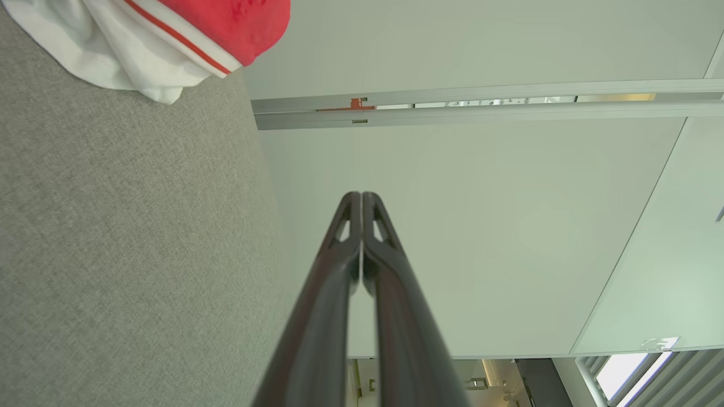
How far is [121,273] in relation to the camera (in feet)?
0.569

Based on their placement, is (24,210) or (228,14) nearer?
(24,210)

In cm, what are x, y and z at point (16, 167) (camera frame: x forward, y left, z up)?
(11.9, 14.5, 1.5)

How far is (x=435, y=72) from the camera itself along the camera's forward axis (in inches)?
25.09

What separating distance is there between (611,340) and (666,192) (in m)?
0.639

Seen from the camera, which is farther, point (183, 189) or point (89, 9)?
point (183, 189)

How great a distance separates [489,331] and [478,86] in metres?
0.875

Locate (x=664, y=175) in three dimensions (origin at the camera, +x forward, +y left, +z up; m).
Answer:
(0.753, -0.738, 0.069)

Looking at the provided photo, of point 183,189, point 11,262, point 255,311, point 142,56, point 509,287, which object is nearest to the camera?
point 11,262

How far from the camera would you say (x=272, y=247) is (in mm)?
424

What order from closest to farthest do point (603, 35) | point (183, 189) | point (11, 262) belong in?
1. point (11, 262)
2. point (183, 189)
3. point (603, 35)

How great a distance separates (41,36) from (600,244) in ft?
3.719

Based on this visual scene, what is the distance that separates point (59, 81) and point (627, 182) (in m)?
1.023

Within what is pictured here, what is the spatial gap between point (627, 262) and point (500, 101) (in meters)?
0.667

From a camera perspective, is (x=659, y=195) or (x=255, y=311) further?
(x=659, y=195)

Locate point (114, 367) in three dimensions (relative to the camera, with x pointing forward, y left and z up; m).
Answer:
(0.170, 0.139, -0.093)

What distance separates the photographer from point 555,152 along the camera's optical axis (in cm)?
73.4

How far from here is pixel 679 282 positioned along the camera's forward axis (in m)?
0.956

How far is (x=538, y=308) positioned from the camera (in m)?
1.057

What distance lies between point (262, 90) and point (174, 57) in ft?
1.767

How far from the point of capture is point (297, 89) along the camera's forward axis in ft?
2.172

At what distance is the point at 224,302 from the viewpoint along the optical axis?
285 millimetres

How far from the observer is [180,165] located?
0.223 meters
